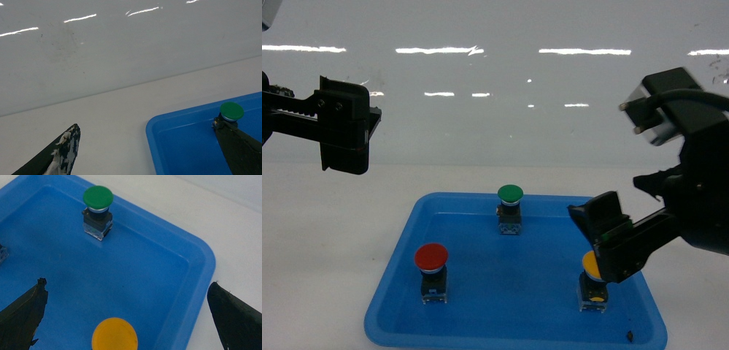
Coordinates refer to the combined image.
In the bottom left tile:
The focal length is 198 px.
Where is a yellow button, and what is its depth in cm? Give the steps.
Position in the image: (114, 338)
Endpoints: (92, 338), (137, 338)
Size in the image = 137 - 92 = 45 px
Actual size ~ 3.6 cm
Distance = focal length * actual size / size in the image = 198 * 3.6 / 45 = 15.8 cm
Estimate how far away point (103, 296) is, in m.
0.253
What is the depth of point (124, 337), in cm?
15.8
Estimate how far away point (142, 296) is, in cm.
25.7
